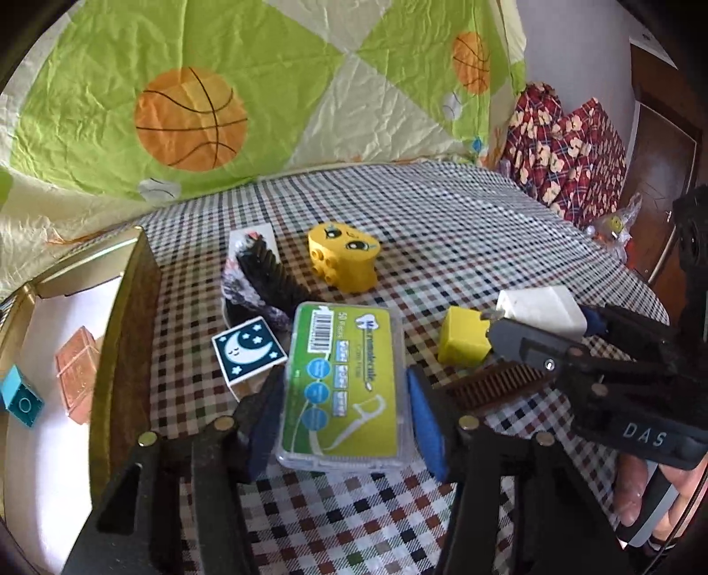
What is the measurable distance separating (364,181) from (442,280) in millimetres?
240

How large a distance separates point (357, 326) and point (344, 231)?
0.371 feet

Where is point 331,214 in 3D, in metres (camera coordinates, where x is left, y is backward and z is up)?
(0.017, -0.301, 0.101)

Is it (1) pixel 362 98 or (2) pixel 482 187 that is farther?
(2) pixel 482 187

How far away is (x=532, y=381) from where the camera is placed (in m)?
0.133

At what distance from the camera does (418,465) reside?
0.375 feet

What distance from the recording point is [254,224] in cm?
28.3

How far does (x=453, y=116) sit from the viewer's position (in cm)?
43.1

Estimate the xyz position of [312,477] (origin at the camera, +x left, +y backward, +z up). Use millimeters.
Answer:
(16, -110, -84)

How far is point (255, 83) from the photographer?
25.6 cm

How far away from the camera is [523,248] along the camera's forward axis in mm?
274

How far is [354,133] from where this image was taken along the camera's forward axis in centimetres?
38.0

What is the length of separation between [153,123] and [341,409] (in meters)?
0.378

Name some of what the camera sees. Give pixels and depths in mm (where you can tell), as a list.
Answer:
- blue block (20,398)
- gold tray (133,310): 141 mm
- brown comb (491,385): 130 mm
- black bristly brush (266,283): 137 mm
- small white box (265,233)
- checked desk (465,230): 289 mm

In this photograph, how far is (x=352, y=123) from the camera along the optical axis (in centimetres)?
36.5

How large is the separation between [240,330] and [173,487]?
0.089m

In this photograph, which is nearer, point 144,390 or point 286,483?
point 286,483

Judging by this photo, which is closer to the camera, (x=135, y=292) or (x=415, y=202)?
(x=135, y=292)
